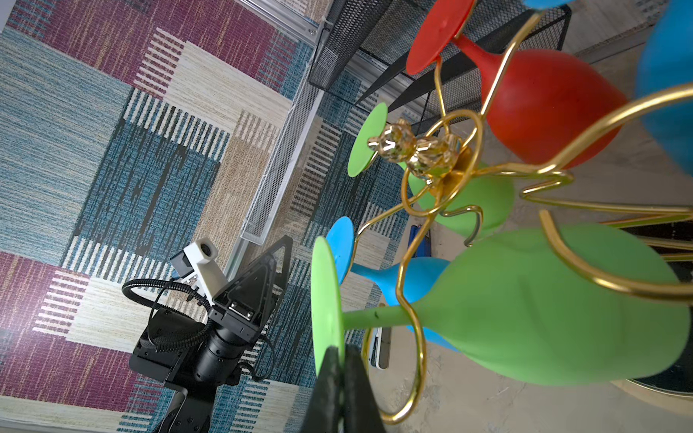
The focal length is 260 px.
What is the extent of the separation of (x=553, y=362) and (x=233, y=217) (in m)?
0.649

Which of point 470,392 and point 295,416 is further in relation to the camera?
point 295,416

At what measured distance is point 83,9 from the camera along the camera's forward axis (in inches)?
20.26

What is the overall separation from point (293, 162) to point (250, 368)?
41.7 centimetres

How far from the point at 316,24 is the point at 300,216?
0.447 meters

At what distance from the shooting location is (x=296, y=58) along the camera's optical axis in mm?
659

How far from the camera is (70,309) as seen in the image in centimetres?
54.6

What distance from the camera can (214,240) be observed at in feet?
2.067

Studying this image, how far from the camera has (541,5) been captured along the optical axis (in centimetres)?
10.9

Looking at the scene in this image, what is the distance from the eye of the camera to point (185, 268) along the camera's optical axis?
333 mm

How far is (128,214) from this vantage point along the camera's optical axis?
1.859 feet

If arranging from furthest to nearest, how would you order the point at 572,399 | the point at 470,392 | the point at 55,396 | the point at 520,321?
the point at 55,396, the point at 470,392, the point at 572,399, the point at 520,321

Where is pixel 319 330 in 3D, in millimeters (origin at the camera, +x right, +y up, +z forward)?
(-13, -49, 119)

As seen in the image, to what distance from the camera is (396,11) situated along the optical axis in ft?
1.688

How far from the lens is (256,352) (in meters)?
0.687

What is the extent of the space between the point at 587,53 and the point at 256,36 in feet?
2.185

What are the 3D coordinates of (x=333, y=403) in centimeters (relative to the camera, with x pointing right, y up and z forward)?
(-0.4, -4.6, 6.7)

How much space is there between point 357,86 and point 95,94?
59.8cm

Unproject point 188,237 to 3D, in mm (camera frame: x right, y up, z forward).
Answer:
(-380, -47, 610)

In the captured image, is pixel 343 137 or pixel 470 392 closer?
pixel 470 392

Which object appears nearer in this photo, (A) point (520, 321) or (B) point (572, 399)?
(A) point (520, 321)

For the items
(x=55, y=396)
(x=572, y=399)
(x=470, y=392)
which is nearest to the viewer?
(x=572, y=399)

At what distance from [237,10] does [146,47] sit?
0.716 feet
